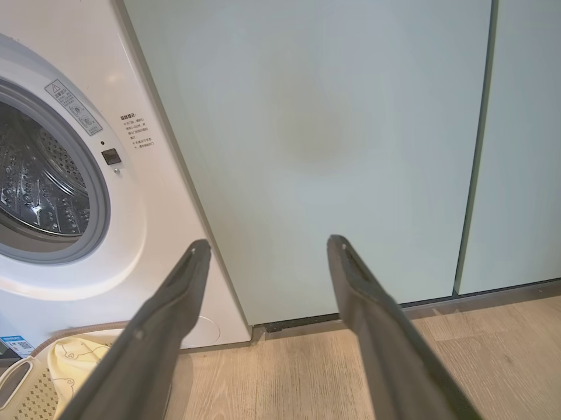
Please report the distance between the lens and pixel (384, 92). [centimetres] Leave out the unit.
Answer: 36.0
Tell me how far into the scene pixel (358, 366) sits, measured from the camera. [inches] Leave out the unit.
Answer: 22.1
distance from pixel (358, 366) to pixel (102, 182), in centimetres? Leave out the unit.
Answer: 57.3
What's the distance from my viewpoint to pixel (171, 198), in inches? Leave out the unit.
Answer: 16.4
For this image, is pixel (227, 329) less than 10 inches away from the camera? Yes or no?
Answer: No
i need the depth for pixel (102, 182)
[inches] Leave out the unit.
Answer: 16.6
